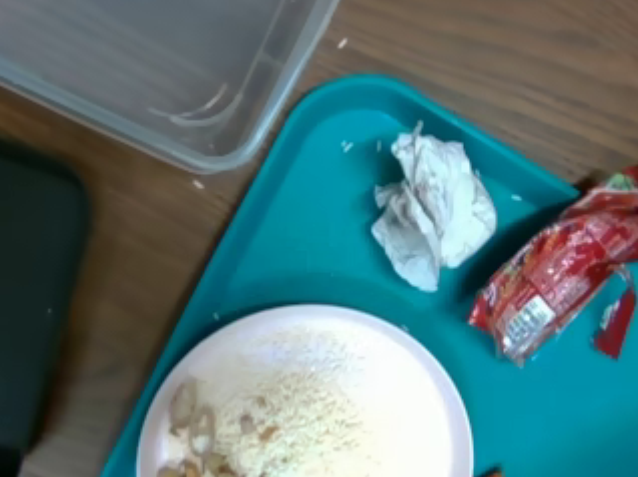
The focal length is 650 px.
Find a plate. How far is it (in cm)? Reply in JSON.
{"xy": [336, 343], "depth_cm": 36.1}
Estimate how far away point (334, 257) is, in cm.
36.1
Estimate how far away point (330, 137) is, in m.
0.350
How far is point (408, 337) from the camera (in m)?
0.352
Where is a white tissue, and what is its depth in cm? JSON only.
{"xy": [438, 223], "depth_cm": 32.7}
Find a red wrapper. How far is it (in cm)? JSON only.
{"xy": [610, 229], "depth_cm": 35.3}
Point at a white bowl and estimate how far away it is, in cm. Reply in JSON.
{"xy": [420, 389], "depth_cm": 36.9}
